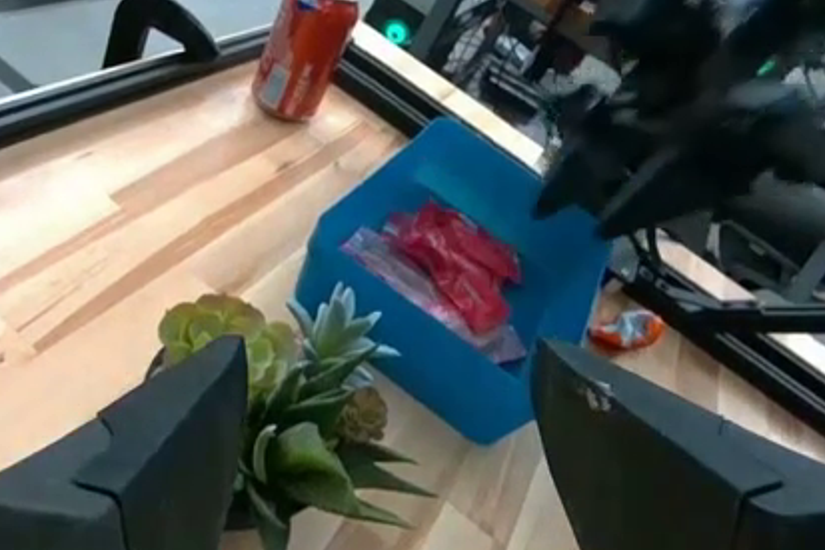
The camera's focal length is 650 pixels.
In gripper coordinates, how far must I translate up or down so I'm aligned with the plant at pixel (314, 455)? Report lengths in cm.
9.6 centimetres down
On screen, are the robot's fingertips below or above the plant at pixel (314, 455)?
above
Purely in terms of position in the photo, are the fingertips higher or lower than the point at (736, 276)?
lower
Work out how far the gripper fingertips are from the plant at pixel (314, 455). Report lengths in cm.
14.3 centimetres
